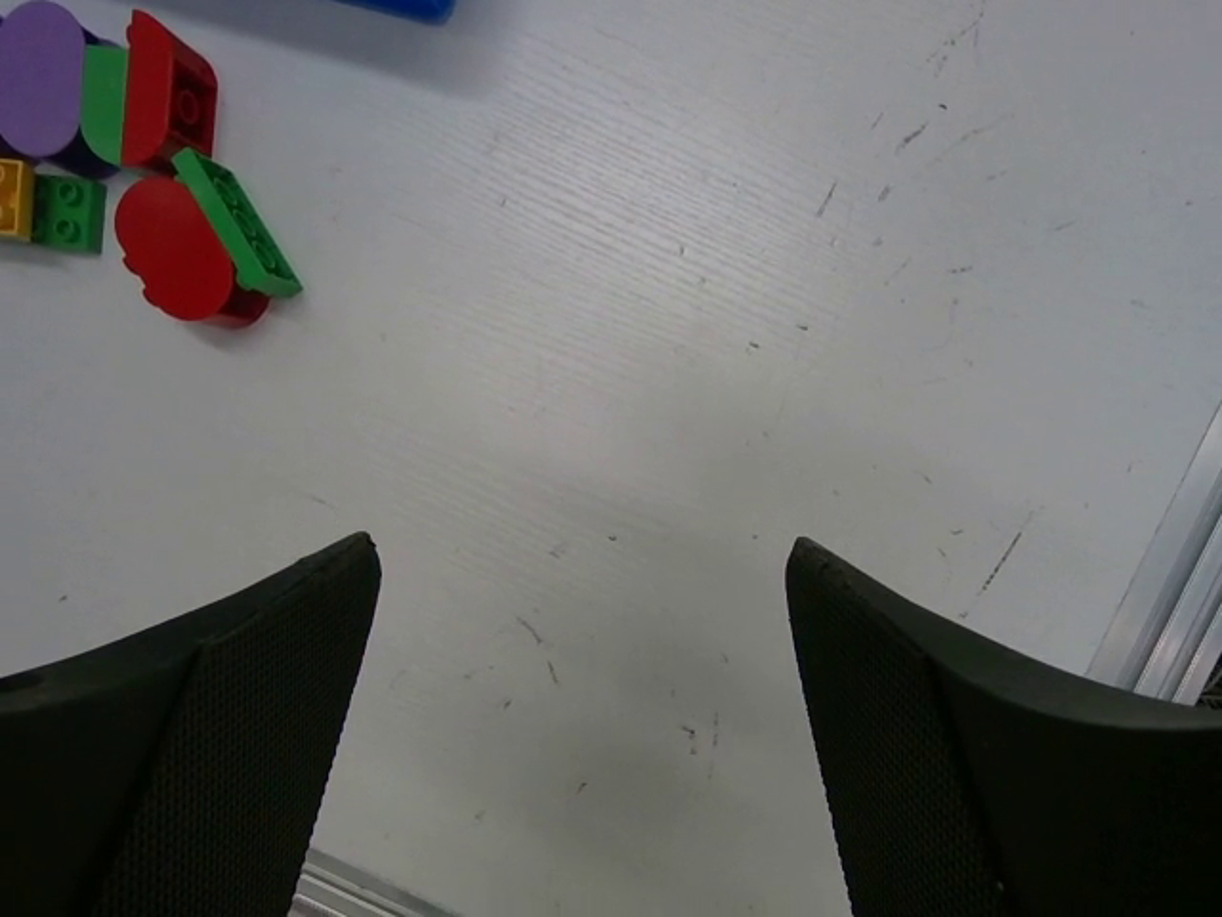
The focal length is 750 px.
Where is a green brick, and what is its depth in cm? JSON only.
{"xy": [104, 94], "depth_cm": 30.8}
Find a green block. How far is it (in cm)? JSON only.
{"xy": [264, 272], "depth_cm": 30.9}
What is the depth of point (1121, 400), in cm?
31.6
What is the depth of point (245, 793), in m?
0.097
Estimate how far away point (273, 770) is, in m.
0.105
